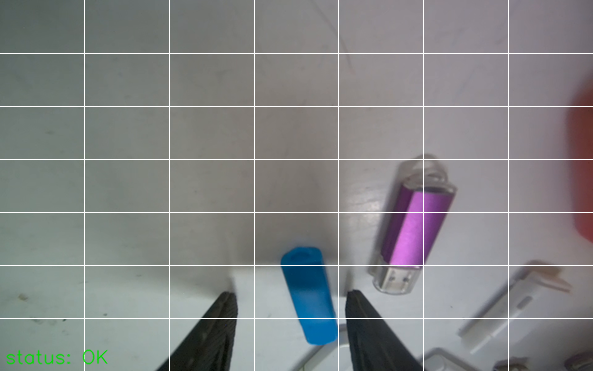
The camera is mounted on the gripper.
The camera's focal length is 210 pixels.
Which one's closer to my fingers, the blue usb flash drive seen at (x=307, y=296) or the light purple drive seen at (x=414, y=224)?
The blue usb flash drive
